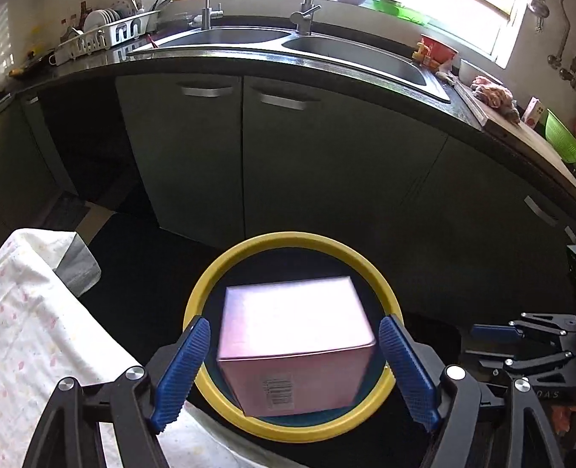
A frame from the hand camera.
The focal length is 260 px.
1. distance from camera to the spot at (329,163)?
The camera is 53.6 centimeters from the spot at (329,163).
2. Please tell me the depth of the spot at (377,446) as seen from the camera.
It's 61.9 centimeters away.
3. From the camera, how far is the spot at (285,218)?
71.6 centimeters.
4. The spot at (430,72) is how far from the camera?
Maybe 58.5 centimeters.
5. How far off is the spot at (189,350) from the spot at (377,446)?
About 90.7 centimeters, straight-line.
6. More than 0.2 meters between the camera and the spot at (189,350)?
no
